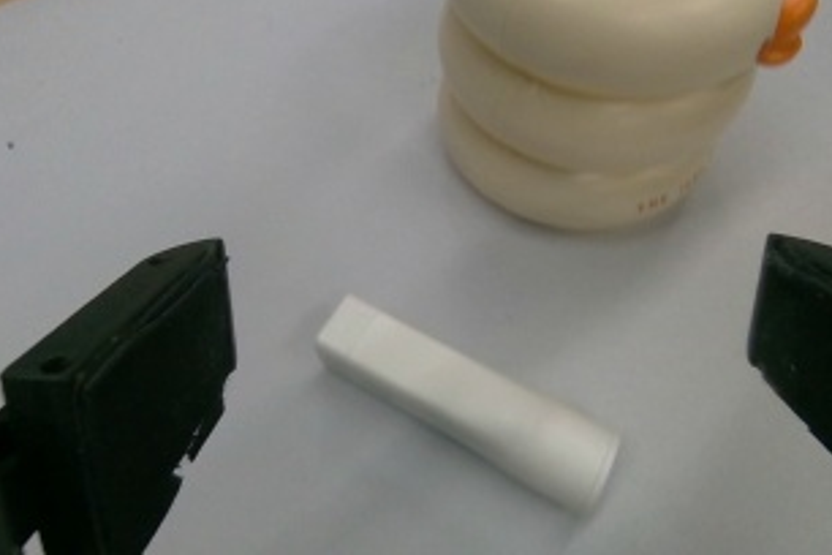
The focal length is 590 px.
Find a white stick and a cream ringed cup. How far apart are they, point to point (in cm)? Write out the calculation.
White stick: at (466, 417), depth ≈ 16.2 cm
Cream ringed cup: at (615, 93), depth ≈ 15.5 cm
Difference across the image ≈ 9.5 cm
Depth difference = 16.2 − 15.5 = 0.7 cm
Straight-line distance = √(difference across the image² + depth difference²) = √(9.5² + 0.7²) = 9.5 cm
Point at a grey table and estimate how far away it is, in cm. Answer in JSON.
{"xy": [123, 118], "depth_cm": 24.7}
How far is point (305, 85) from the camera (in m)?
0.257
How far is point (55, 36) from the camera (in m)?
0.274
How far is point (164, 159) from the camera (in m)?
0.235
